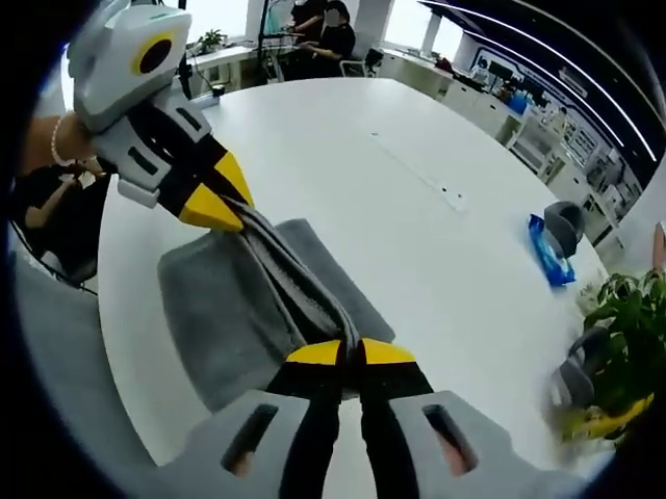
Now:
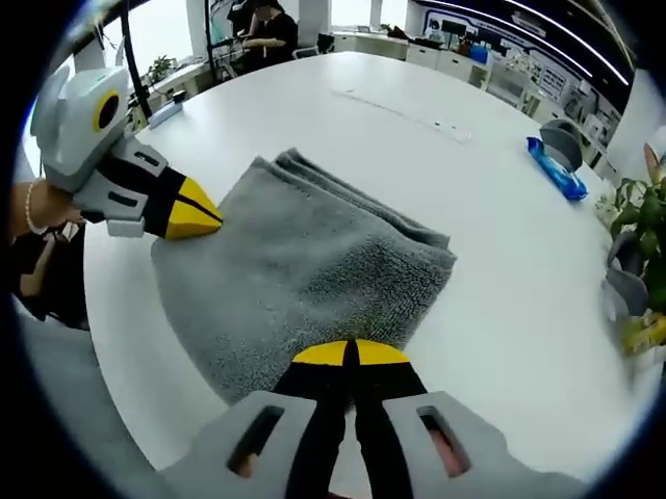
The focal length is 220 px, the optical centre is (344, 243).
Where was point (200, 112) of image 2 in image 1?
[234, 111]
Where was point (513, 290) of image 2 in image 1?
[449, 362]
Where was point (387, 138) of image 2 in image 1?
[389, 197]
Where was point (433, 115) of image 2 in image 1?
[442, 177]
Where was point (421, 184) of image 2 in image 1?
[402, 252]
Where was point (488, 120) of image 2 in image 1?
[498, 188]
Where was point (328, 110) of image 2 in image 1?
[347, 151]
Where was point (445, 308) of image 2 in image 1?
hidden
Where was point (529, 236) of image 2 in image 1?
[486, 317]
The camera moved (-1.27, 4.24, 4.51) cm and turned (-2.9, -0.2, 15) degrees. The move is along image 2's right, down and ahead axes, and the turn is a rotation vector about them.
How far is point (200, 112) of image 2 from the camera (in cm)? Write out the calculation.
Same point in image 1: (234, 111)
Lens distortion: too large to triangulate
Estimated depth ≈ 36.5 cm
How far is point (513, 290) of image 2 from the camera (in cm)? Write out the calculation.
Same point in image 1: (449, 362)
Lens distortion: too large to triangulate
Estimated depth ≈ 15.6 cm
